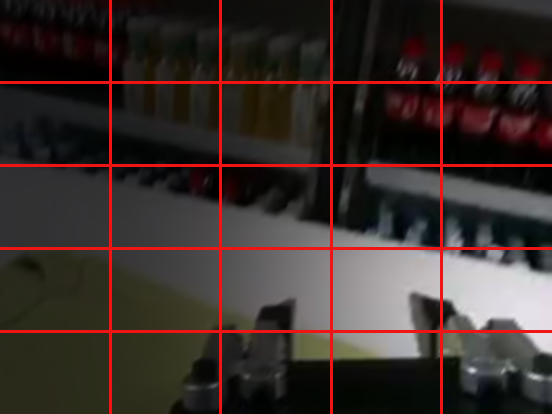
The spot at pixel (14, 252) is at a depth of 382 mm.
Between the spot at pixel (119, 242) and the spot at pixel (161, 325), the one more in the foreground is the spot at pixel (161, 325).
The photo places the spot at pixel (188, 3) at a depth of 1005 mm.
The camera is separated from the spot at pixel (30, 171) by 513 mm.
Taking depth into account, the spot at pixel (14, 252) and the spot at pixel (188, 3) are 749 mm apart.
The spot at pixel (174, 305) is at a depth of 340 mm.
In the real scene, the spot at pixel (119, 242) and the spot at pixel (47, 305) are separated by 85 mm, point to point.
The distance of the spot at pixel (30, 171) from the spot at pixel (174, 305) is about 255 mm.
